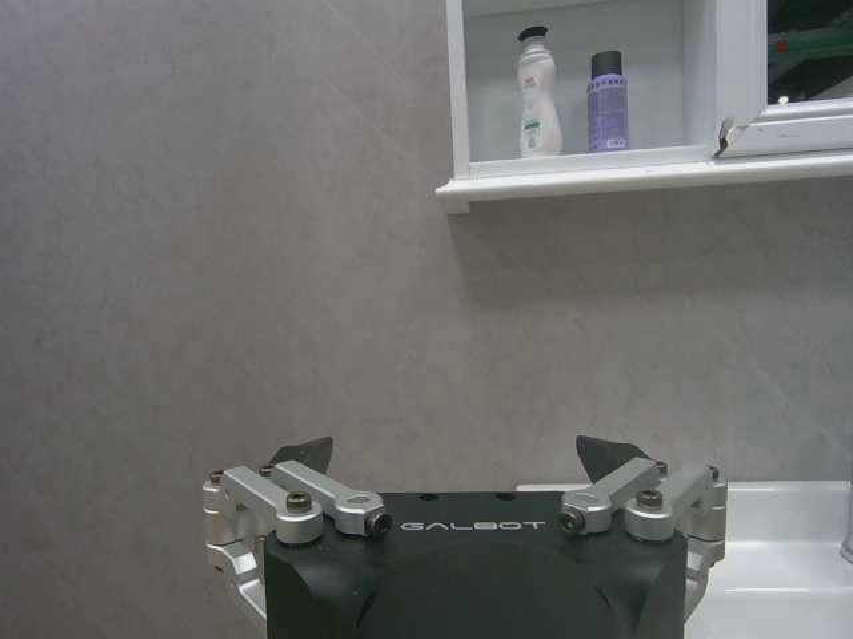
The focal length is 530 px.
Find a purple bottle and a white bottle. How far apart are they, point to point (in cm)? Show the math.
Purple bottle: pixel (608, 85), depth ≈ 58.6 cm
White bottle: pixel (537, 69), depth ≈ 57.5 cm
Gap in the image plane ≈ 8.3 cm
Depth gap = 58.6 − 57.5 = 1.1 cm
Straight-line distance = √(gap in the image plane² + depth gap²) = √(8.3² + 1.1²) = 8.4 cm
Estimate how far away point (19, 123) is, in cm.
75.1
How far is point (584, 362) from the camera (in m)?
0.678
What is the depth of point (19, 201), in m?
0.762
